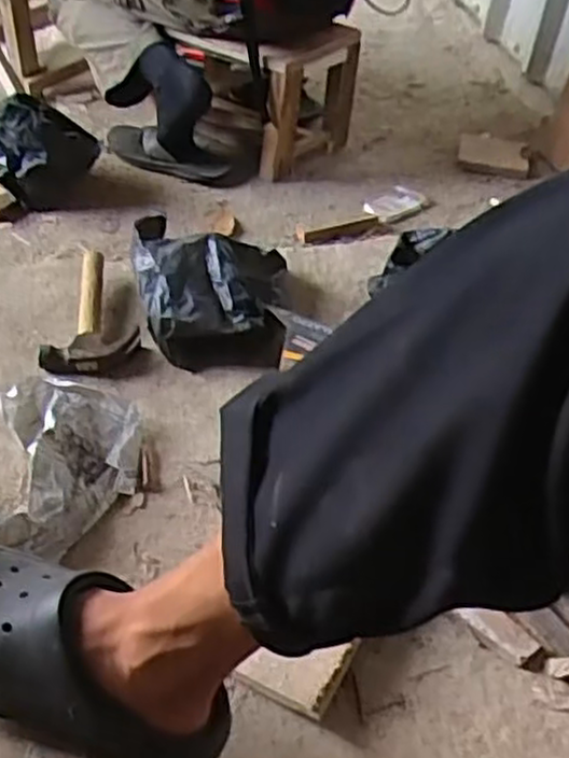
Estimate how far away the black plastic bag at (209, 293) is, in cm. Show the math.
Opposite edges: (206, 233), (206, 370)
Actual size across the view: about 18.0 cm
Apparent size = 370 - 233 = 137 px
Focal length: about 800 px
Distance from the camera = focal length * actual size / apparent size = 800 * 18.0 / 137 = 105.1 cm
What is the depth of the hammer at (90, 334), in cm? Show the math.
Opposite edges: (89, 249), (89, 375)
Actual size across the view: about 16.9 cm
Apparent size = 375 - 249 = 126 px
Distance from the camera = focal length * actual size / apparent size = 800 * 16.9 / 126 = 107.3 cm
